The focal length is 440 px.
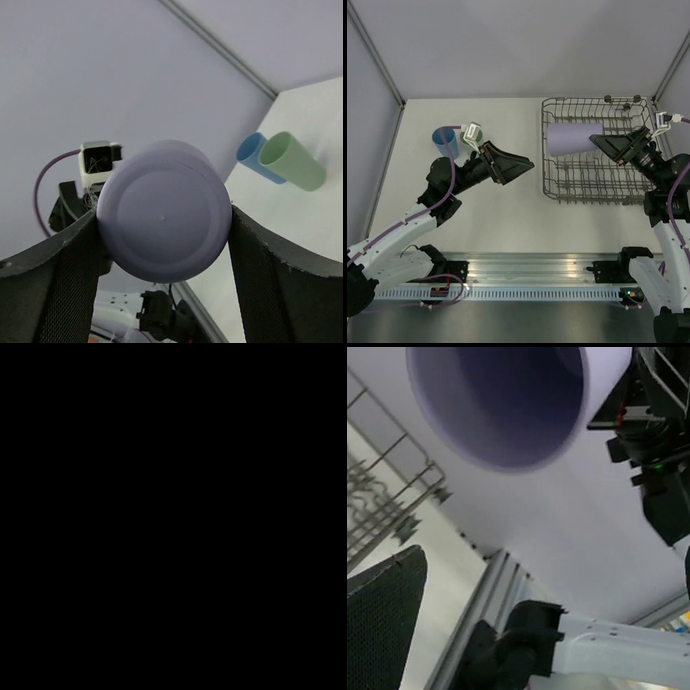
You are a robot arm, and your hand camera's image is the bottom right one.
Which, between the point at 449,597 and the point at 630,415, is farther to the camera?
the point at 449,597

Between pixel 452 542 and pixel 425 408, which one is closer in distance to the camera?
pixel 425 408

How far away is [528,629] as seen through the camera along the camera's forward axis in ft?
1.711

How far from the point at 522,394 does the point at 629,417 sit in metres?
0.116

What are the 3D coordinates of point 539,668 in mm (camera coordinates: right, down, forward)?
(26, 177, 528)

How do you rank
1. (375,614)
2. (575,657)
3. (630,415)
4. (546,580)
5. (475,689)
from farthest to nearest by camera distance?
(546,580) → (475,689) → (575,657) → (630,415) → (375,614)

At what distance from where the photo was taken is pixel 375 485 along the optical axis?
67.5 centimetres

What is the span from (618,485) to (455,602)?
340 millimetres

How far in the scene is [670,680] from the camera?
0.498 metres

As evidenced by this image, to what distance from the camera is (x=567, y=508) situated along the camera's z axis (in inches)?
31.64

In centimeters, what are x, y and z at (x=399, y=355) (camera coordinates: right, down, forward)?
(-19.8, -27.3, 74.0)

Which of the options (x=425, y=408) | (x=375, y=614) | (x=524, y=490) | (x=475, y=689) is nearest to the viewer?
(x=375, y=614)

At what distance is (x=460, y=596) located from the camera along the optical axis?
2.245 feet

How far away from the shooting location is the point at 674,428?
37.8cm

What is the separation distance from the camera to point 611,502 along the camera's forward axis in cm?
78.4

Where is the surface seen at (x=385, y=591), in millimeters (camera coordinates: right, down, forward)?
(-35, 19, 120)

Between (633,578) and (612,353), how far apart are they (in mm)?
690

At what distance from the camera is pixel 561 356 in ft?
0.941

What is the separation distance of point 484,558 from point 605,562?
22.8 centimetres

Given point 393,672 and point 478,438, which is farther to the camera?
point 478,438

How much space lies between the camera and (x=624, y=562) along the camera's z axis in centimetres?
83.1

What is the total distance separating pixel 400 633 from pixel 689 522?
344 millimetres

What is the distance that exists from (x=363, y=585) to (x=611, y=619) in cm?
83.5
